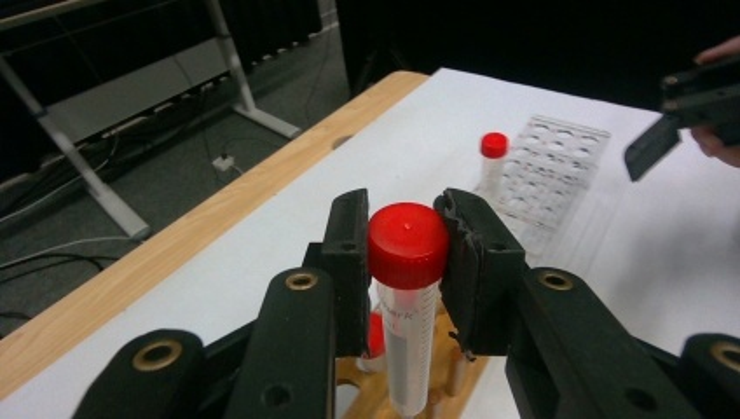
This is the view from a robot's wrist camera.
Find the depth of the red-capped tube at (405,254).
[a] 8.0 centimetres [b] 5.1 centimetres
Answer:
[a]
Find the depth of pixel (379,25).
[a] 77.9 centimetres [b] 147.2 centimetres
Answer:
[b]
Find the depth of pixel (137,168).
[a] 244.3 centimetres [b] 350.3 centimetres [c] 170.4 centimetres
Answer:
[c]
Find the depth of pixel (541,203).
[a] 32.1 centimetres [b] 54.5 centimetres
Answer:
[a]
